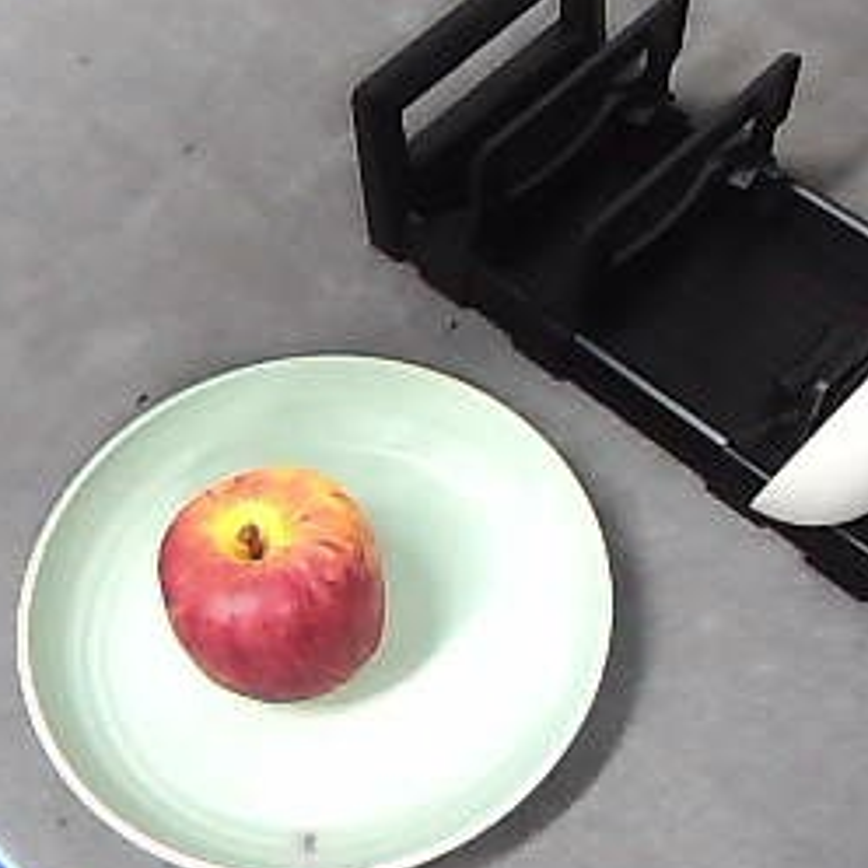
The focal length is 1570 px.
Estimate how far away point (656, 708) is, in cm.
52.0
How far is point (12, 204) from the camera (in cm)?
65.2
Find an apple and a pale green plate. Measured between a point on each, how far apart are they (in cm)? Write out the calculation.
Apple: at (274, 586), depth ≈ 47.8 cm
Pale green plate: at (351, 785), depth ≈ 51.5 cm
Offset in the image plane ≈ 6.9 cm
Depth offset = 51.5 - 47.8 = 3.7 cm
Straight-line distance = sqrt(offset in the image plane^2 + depth offset^2) = sqrt(6.9^2 + 3.7^2) = 7.8 cm
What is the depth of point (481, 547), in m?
0.55
